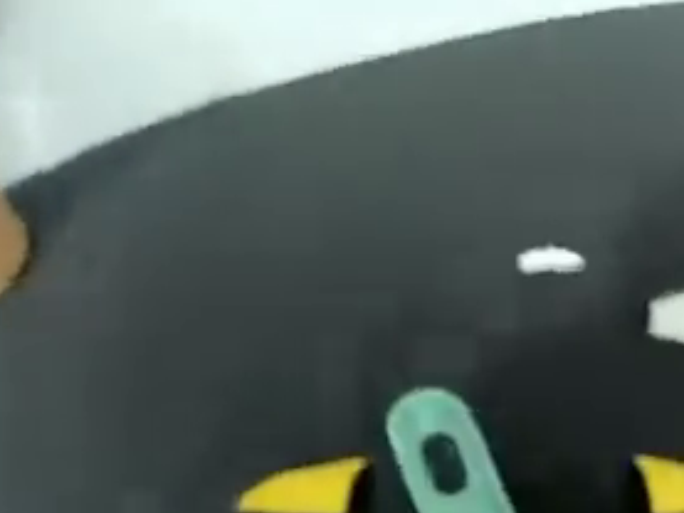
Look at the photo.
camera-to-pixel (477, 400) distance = 20.3 cm
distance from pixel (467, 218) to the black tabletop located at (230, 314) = 13.6 cm
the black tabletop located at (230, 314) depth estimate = 25.9 cm
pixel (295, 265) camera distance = 27.5 cm
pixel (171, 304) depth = 27.1 cm
